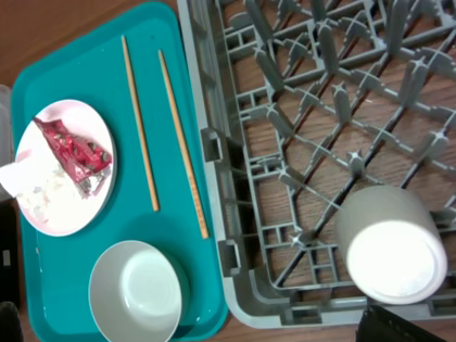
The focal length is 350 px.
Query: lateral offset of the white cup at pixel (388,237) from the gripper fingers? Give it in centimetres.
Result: Just about 11.7 centimetres to the right.
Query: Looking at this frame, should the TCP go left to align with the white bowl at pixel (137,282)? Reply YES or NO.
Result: YES
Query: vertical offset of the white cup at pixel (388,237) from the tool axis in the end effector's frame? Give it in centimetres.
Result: The gripper's vertical error to the white cup at pixel (388,237), expressed in its own frame, is 3.7 centimetres down.
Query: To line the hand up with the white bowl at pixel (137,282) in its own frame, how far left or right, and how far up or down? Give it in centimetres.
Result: It's 6.3 centimetres to the left and 20.4 centimetres down.
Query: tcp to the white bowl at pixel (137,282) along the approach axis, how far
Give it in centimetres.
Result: 27.1 centimetres forward.
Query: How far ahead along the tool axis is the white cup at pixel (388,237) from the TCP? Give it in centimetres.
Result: 10.5 centimetres.
